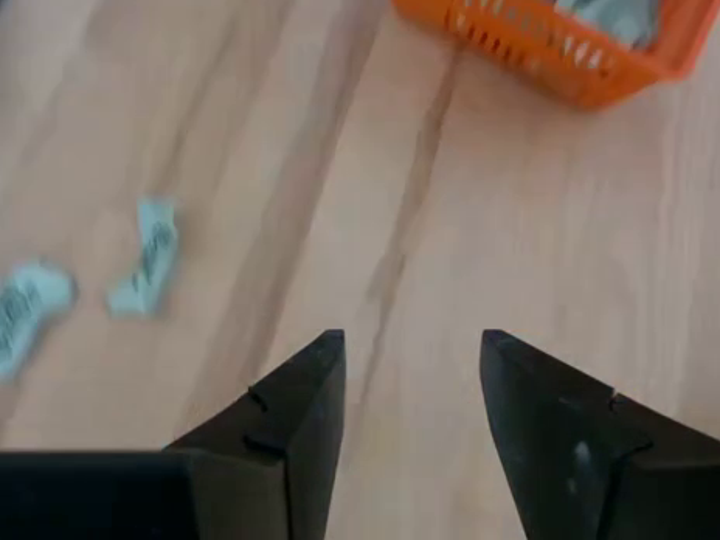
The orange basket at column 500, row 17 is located 182 mm from the end effector's fingertips.
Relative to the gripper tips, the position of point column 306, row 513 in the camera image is lower.
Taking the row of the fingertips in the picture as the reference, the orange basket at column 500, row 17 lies above it.
